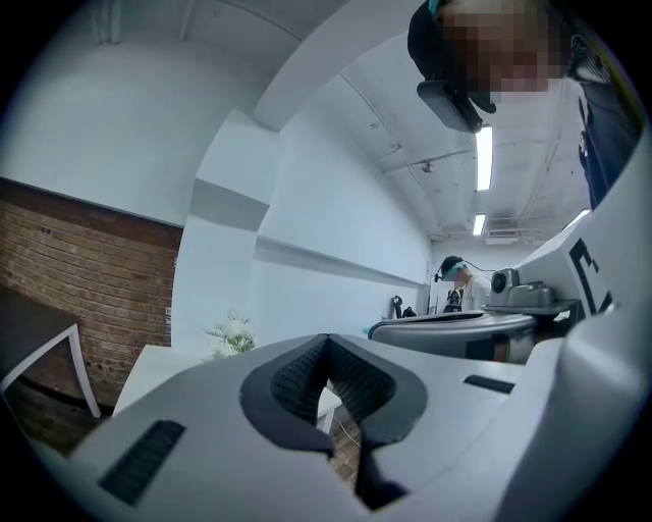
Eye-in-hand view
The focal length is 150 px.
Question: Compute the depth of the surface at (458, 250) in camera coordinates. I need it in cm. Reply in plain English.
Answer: Along the camera's viewing axis, the surface at (458, 250) is 316.8 centimetres out.

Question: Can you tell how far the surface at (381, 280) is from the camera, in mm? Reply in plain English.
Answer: Along the camera's viewing axis, the surface at (381, 280) is 2046 millimetres out.

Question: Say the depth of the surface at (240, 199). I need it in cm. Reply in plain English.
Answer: The surface at (240, 199) is at a depth of 65.9 centimetres.

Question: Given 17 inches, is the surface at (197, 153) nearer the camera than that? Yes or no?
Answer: No

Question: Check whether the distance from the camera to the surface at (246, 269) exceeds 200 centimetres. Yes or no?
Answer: No

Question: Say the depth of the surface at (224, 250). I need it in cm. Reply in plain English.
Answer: The surface at (224, 250) sits 71.2 centimetres from the camera.

